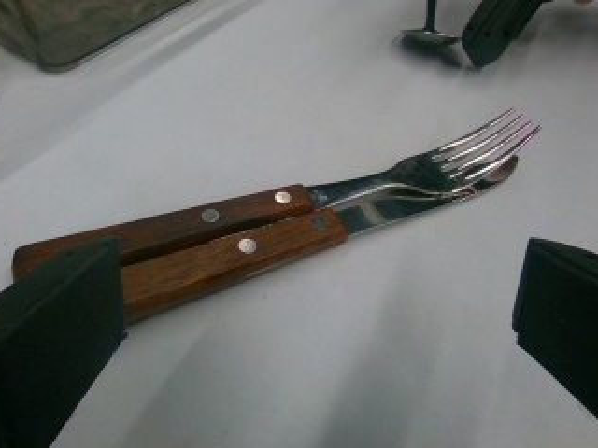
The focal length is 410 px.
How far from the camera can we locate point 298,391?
117 millimetres

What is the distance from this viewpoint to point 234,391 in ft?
0.37

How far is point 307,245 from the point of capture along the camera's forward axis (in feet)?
0.45

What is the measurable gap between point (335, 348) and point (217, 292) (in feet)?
0.14

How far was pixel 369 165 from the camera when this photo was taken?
0.18m

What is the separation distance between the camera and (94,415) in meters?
0.10

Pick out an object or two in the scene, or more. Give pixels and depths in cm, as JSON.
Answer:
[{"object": "fork", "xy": [462, 144], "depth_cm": 19.0}, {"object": "knife", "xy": [249, 252], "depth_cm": 12.9}]

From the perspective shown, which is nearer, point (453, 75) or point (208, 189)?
point (208, 189)

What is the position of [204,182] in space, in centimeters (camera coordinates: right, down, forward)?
(-3.7, -1.7, 15.9)

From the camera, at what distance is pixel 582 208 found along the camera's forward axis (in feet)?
0.61

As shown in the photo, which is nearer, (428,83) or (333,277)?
(333,277)

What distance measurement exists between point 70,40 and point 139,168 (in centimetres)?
7.9

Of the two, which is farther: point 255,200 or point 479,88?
point 479,88

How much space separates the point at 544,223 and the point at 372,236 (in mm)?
78

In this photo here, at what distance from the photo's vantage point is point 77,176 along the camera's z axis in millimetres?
151

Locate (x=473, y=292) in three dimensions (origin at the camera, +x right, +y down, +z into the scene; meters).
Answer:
(0.062, 0.024, 0.148)

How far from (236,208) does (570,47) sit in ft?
0.90

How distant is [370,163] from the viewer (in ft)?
0.59
